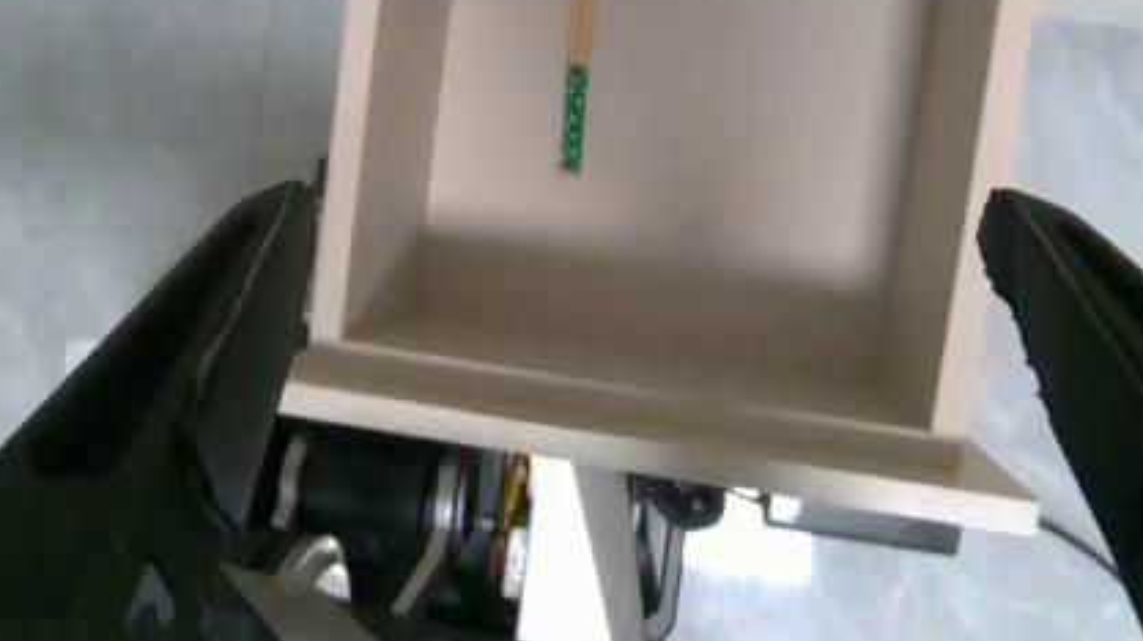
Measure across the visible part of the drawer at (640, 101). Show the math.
Real span ≈ 36.6 cm
Edge pixels: (340, 59), (1015, 155)
Span in the image = √((1015 − 340)² + (155 − 59)²) = 682 px
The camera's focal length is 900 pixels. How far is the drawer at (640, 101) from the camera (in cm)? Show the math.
Distance from the camera = focal length × real span / span in the image = 900 × 36.6 / 682 = 48.3 cm
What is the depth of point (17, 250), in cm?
103.7
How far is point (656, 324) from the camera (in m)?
0.610
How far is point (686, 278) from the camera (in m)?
0.604
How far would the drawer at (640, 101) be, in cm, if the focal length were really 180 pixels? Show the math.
Distance from the camera = focal length × real span / span in the image = 180 × 36.6 / 682 = 9.7 cm
